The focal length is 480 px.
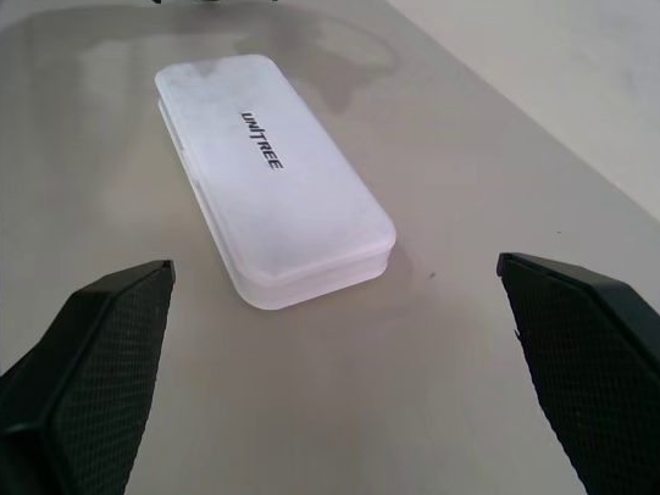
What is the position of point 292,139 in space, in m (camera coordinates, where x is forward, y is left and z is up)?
(0.301, 0.024, 0.068)

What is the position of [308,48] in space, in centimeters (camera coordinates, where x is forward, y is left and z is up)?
(42.1, 2.0, 17.8)

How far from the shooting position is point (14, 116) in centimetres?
31.6

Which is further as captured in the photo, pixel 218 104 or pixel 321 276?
pixel 218 104

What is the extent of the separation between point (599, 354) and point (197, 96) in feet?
0.977

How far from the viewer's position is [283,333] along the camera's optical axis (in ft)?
0.782

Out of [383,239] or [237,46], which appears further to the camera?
[237,46]

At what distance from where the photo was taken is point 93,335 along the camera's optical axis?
64mm

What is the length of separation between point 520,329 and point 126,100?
33.6 centimetres

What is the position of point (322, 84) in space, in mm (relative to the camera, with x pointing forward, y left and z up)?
(387, 6, 133)

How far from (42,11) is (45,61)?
3.47 inches

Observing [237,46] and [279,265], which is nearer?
[279,265]

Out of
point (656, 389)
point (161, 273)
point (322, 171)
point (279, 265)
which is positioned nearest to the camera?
point (656, 389)

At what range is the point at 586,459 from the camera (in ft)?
0.247

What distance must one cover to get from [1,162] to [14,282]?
0.099 m

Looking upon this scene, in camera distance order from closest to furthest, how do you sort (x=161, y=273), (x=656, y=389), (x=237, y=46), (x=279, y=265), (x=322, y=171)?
(x=656, y=389) < (x=161, y=273) < (x=279, y=265) < (x=322, y=171) < (x=237, y=46)

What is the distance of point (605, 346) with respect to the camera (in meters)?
0.070

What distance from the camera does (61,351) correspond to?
0.061 meters

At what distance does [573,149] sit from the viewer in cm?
39.0

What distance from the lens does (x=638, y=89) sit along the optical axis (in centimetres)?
48.2

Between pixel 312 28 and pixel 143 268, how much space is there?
411mm

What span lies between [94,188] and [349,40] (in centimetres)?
27.5

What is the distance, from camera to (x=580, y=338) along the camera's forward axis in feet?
0.250
